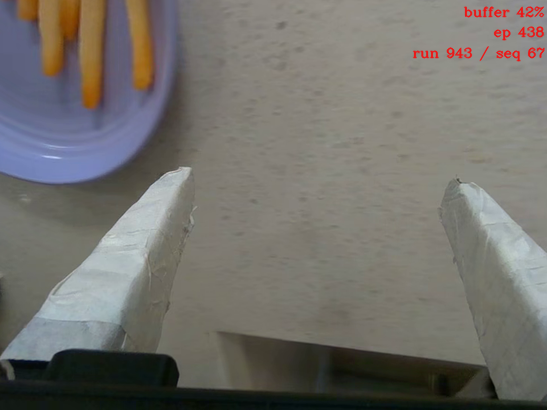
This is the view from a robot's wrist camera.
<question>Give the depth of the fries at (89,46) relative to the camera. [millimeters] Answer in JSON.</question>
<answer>{"result_mm": 185}</answer>
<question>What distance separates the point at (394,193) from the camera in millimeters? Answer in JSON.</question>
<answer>{"result_mm": 197}</answer>
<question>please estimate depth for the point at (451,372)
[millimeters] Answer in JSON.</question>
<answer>{"result_mm": 261}</answer>
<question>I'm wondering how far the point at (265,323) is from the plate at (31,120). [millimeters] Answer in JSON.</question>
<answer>{"result_mm": 210}</answer>
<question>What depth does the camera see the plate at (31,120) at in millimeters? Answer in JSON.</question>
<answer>{"result_mm": 228}</answer>
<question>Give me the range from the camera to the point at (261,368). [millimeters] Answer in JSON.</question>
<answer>{"result_mm": 331}</answer>
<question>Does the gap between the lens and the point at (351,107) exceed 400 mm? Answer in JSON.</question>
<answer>{"result": false}</answer>
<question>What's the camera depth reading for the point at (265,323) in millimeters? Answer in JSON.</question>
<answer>{"result_mm": 286}</answer>
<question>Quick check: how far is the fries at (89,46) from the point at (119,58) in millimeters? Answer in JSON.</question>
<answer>{"result_mm": 15}</answer>
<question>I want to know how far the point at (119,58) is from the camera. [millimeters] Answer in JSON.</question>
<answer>{"result_mm": 191}</answer>
